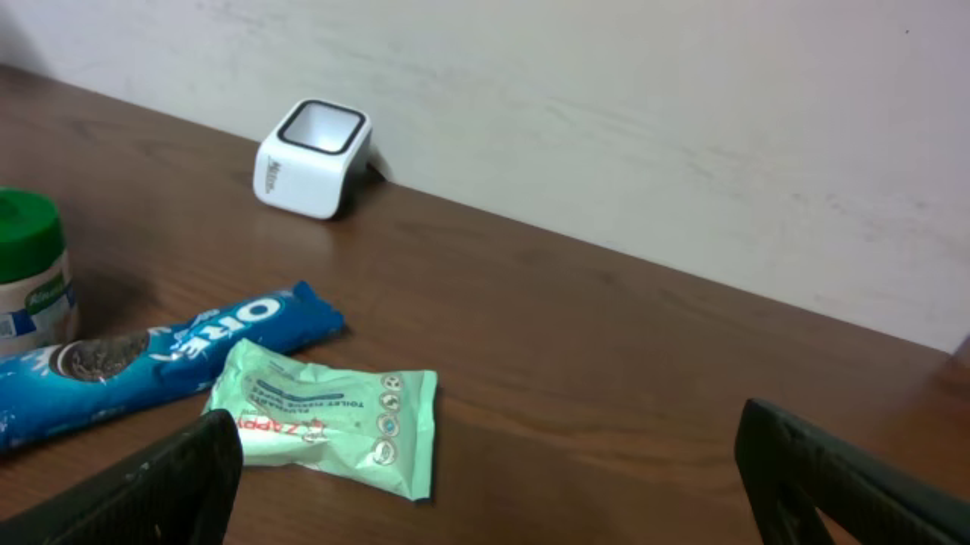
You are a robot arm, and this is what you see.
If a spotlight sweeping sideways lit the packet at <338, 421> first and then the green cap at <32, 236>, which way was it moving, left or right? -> Left
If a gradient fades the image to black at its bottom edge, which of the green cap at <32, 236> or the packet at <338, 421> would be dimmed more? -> The packet
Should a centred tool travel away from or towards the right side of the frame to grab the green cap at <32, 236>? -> Away from
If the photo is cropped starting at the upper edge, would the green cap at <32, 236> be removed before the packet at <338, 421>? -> Yes
